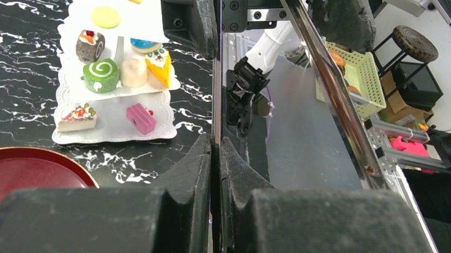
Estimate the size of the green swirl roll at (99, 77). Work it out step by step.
Physical size: about 5.8 cm
Opposite edges: (85, 82), (118, 71)
Size in pixels = sqrt((118 - 85)^2 + (82 - 71)^2) = 35 px
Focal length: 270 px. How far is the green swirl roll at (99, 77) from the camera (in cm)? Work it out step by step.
Depth = focal length * physical size / size in pixels = 270 * 5.8 / 35 = 44.7 cm
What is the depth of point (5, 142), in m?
0.49
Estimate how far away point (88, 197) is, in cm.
3.3
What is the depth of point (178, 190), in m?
0.07
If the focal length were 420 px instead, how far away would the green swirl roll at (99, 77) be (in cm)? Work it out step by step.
Depth = focal length * physical size / size in pixels = 420 * 5.8 / 35 = 69.6 cm
